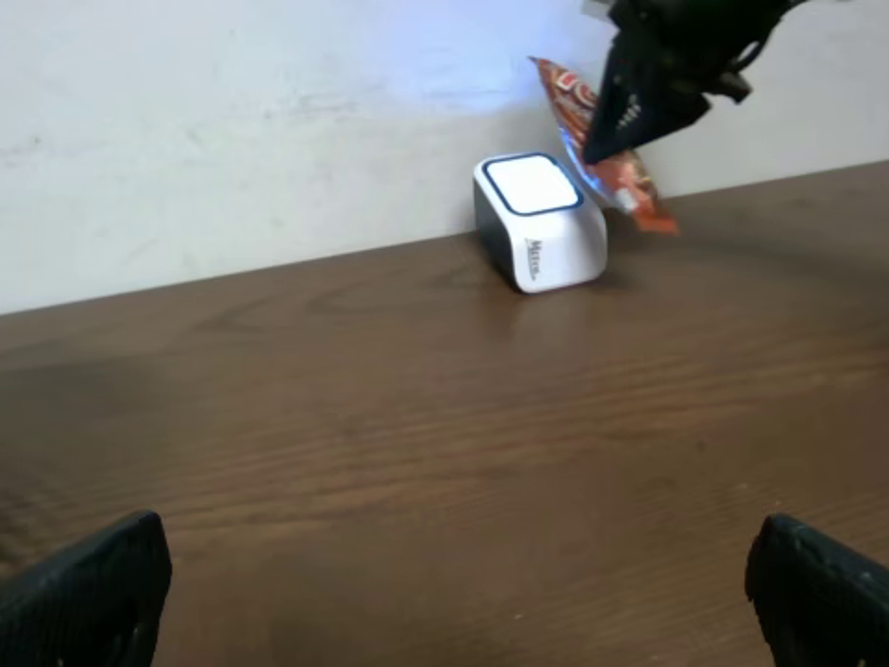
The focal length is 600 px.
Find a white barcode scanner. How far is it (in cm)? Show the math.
Location: (538, 221)
Endpoints: (480, 232), (596, 208)
Span in the image = √((596 − 480)² + (232 − 208)²) = 118 px
Actual span ≈ 10.5 cm
Distance = focal length × actual span / span in the image = 600 × 10.5 / 118 = 53.4 cm
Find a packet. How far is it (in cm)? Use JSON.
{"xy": [617, 176], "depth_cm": 44.6}
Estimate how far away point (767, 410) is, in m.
0.37
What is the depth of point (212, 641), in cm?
26.3
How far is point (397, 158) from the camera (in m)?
0.58
